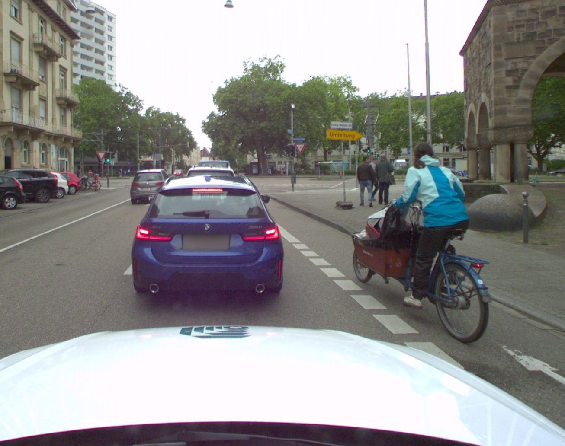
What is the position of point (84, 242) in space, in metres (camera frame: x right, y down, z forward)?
(-4.28, 0.43, 8.50)

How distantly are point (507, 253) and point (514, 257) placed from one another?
0.96 feet

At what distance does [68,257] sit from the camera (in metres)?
7.00

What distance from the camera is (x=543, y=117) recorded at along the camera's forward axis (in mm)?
59599

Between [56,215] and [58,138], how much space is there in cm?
2518

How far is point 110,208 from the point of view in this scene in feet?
53.2

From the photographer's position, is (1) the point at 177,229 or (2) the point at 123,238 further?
(2) the point at 123,238

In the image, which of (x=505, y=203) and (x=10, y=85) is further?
(x=10, y=85)

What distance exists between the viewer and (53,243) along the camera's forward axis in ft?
28.2

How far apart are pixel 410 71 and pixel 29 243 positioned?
20.8m

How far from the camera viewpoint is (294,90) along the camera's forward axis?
67.3 metres

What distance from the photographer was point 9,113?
24.8 metres

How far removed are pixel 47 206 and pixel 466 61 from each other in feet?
68.0

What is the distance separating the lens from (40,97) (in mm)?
31654

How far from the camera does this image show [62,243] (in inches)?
336

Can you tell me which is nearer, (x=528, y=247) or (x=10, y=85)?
(x=528, y=247)

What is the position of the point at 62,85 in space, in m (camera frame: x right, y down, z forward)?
(-22.00, -13.42, 37.44)

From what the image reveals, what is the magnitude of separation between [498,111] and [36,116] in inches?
1237

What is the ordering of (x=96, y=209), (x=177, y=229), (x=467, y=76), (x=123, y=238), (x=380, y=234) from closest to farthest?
(x=177, y=229), (x=380, y=234), (x=123, y=238), (x=96, y=209), (x=467, y=76)

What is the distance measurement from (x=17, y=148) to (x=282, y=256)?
30.8 m

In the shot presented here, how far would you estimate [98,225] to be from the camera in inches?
441

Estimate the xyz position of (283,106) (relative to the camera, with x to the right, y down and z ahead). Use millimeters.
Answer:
(-336, -18301, 65988)

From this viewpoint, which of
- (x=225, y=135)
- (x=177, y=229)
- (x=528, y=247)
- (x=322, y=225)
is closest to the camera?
(x=177, y=229)
